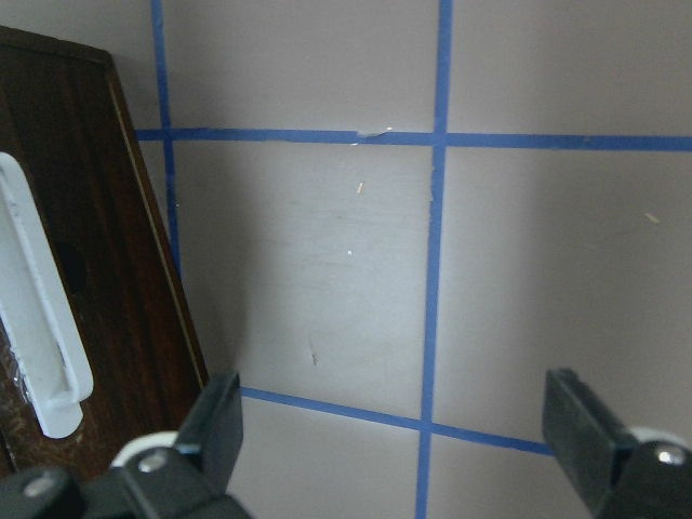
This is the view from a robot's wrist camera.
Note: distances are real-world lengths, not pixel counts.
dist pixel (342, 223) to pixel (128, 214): 17.9 cm
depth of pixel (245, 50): 40.0 cm
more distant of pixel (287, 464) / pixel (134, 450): pixel (287, 464)
